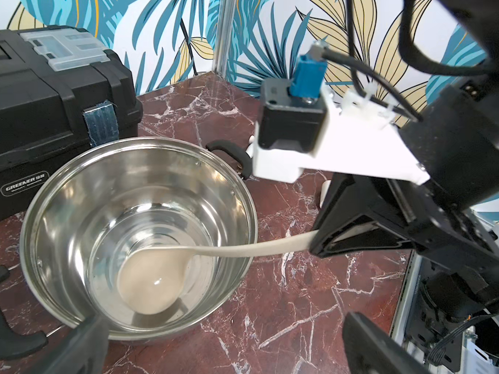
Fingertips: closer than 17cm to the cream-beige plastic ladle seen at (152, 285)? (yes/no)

no

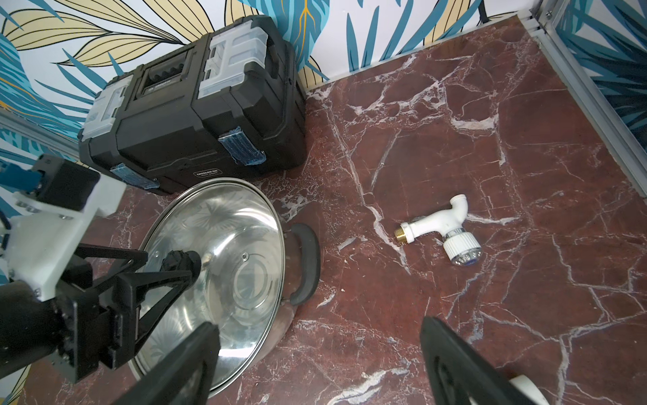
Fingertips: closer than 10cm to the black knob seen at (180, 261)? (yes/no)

no

